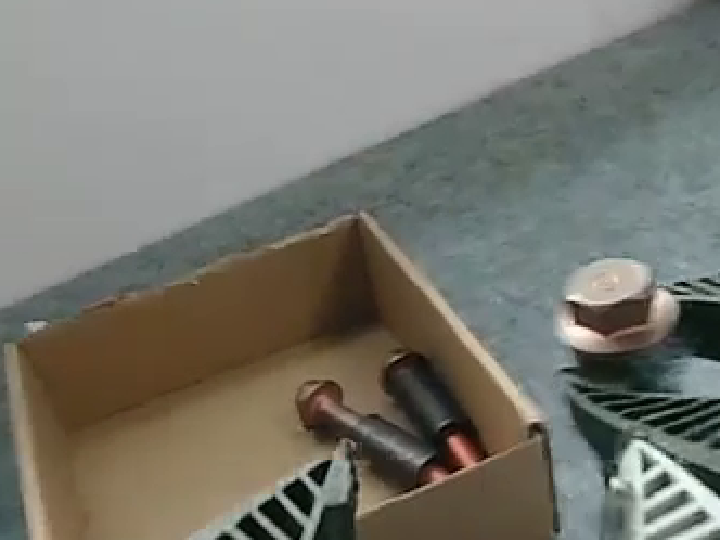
Tell me which of the spot at x=109, y=11 and the spot at x=155, y=304 sits nearer to the lens.
Answer:
The spot at x=155, y=304.
What is the distance between the camera and the spot at x=63, y=14 in cm?
Answer:
45.0 cm.
At what distance from the camera does the spot at x=202, y=408 appear in cm?
Answer:
39.9 cm.
what depth is the spot at x=37, y=176 at
(Unit: cm)
Answer:
47.7 cm.
How far apart are the spot at x=406, y=113 and the spot at x=109, y=11 in real space, point to point in cm?
Answer:
17.5 cm.
How far from the camera would you say the spot at x=22, y=124 is in cm?
Answer:
46.3 cm.
